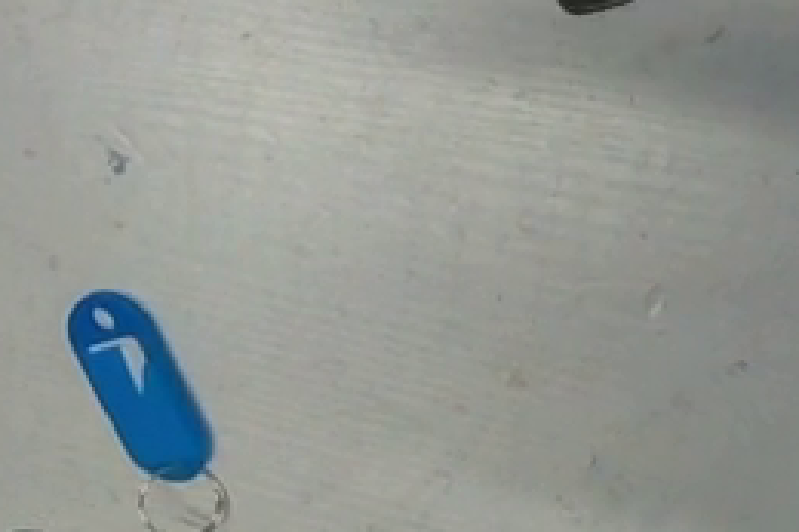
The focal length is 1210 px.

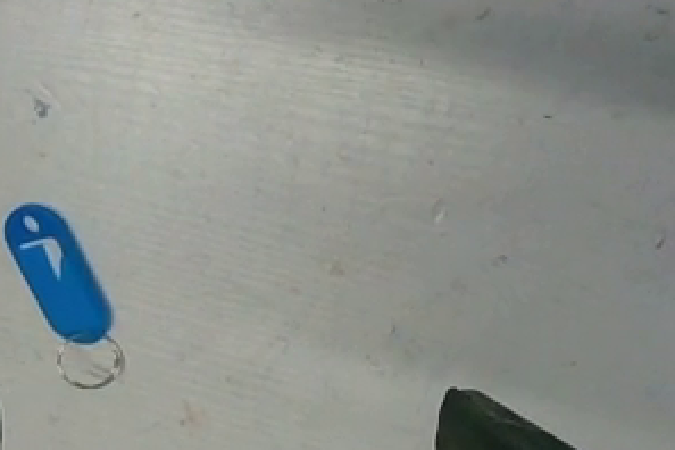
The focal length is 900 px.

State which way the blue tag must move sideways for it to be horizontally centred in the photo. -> right
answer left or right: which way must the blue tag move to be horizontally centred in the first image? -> right
